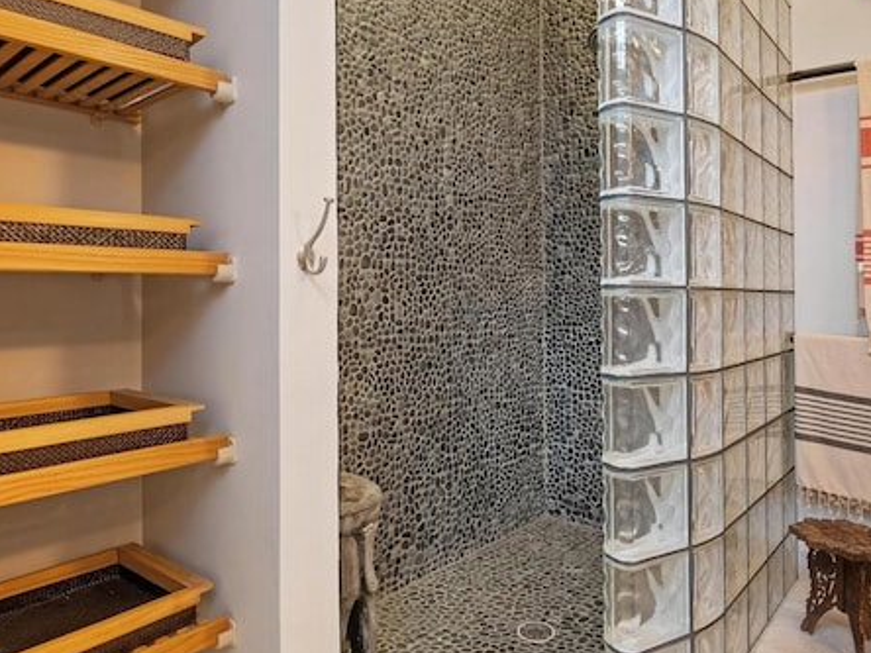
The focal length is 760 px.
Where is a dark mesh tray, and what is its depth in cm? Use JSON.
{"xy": [18, 457], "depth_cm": 120.0}
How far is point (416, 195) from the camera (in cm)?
238.4
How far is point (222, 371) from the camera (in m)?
1.46
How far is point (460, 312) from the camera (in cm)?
253.6
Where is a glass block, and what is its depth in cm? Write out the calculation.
Position in the image: (646, 602)
Edge pixels: (618, 650), (677, 553)
Size in the image = sqrt((677 - 618)^2 + (650 - 553)^2) = 114 px
Real size: about 22.5 cm
Distance = focal length * real size / size in the image = 760 * 22.5 / 114 = 150.0 cm
